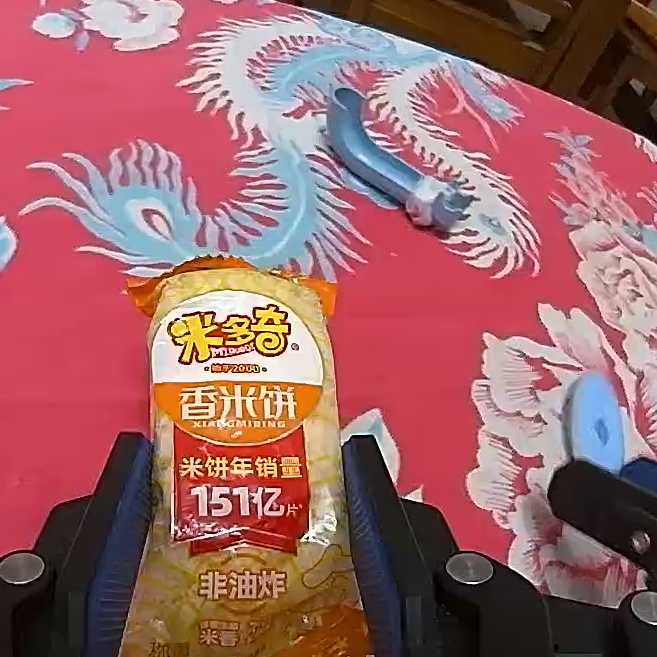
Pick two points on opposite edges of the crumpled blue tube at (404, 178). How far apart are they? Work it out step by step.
Physical span ~ 7.4 cm
Endpoints: (327, 107), (458, 228)
Span in pixels = sqrt((458 - 327)**2 + (228 - 107)**2) = 178 px
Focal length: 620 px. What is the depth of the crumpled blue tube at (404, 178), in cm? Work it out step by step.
Depth = focal length * physical span / span in pixels = 620 * 7.4 / 178 = 25.8 cm
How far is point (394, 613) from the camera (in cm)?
7.3
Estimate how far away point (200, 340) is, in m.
0.127
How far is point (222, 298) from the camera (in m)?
0.134
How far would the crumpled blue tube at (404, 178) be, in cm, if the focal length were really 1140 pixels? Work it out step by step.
Depth = focal length * physical span / span in pixels = 1140 * 7.4 / 178 = 47.4 cm
